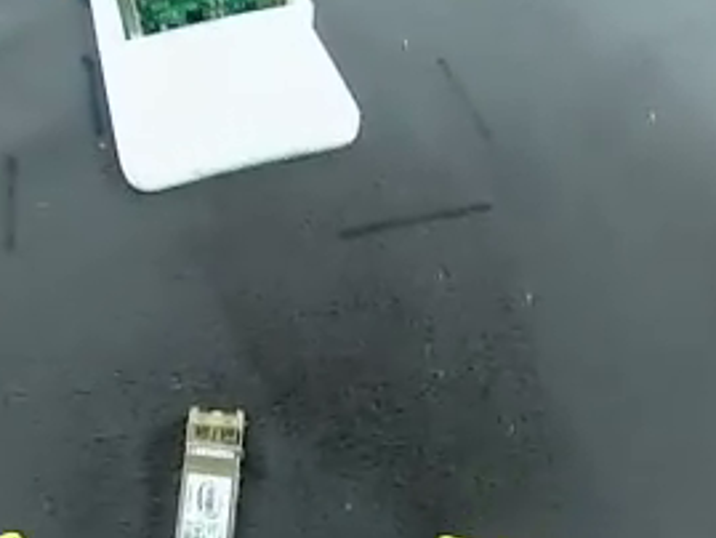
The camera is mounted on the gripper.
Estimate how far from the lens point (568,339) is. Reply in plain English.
The distance between the lens and point (568,339) is 0.165 m.
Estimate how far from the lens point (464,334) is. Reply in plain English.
The distance between the lens and point (464,334) is 0.160 m.
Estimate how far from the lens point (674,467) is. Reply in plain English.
The distance between the lens and point (674,467) is 0.152 m.
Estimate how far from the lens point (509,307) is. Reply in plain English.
The distance between the lens and point (509,307) is 0.167 m.
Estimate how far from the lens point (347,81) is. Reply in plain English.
The distance between the lens and point (347,81) is 0.201 m.
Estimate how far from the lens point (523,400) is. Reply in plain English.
The distance between the lens and point (523,400) is 0.154 m.
